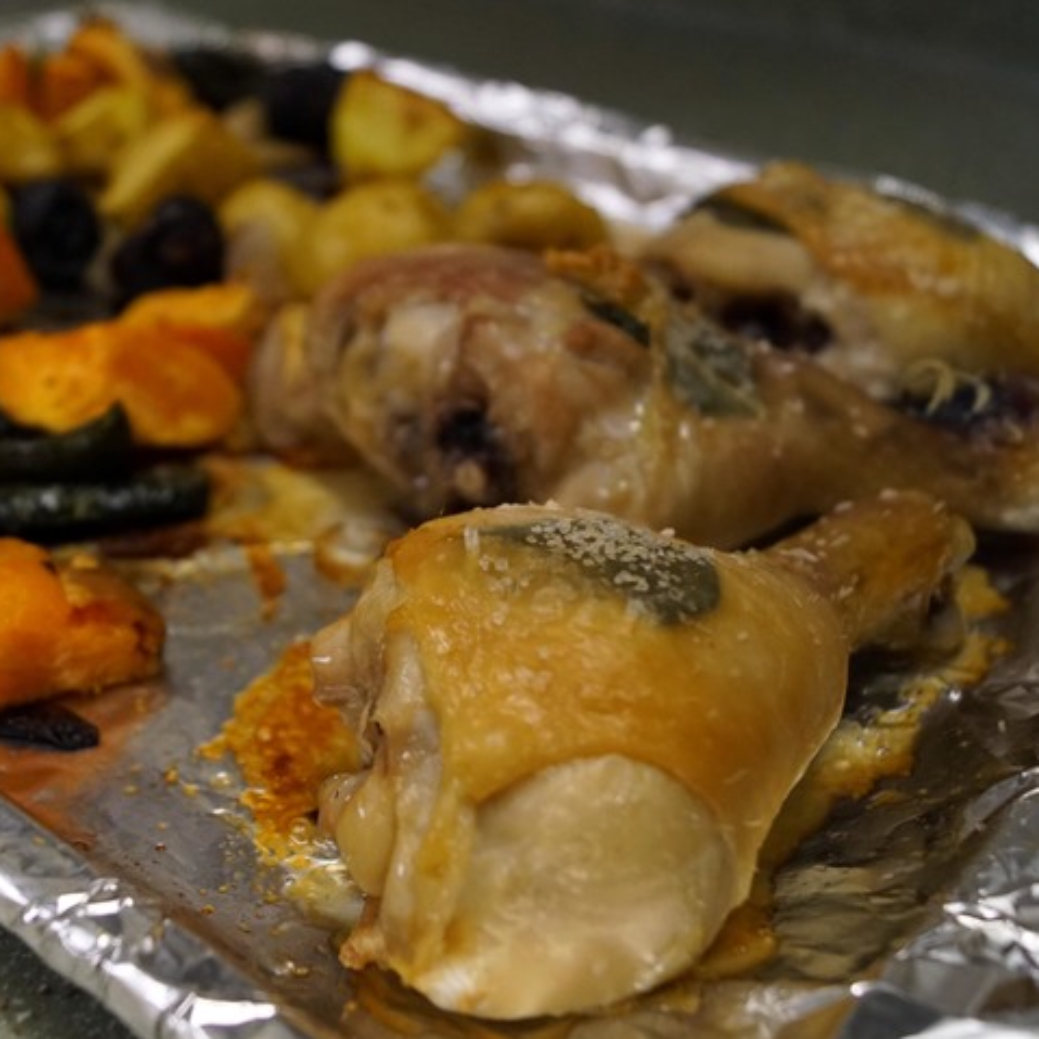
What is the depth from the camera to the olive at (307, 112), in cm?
45.5
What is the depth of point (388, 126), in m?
0.421
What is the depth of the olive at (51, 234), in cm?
37.5
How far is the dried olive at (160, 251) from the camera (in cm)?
36.7
